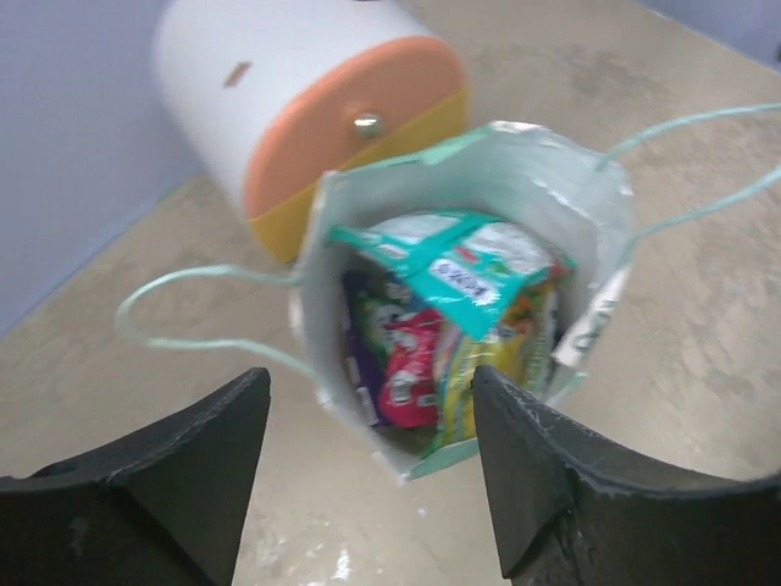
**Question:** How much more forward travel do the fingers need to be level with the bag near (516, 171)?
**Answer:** Roughly 20.7 cm.

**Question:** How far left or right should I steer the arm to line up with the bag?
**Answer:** For the bag: 9.4 cm right.

